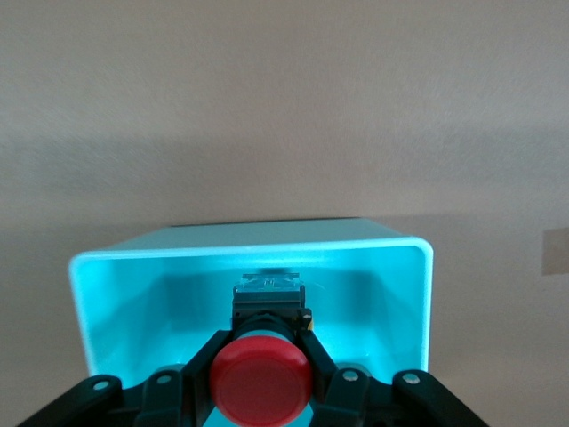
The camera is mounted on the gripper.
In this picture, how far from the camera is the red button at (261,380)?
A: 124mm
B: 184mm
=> A
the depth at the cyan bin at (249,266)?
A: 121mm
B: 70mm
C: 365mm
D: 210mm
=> D
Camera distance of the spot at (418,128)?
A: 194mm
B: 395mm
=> A
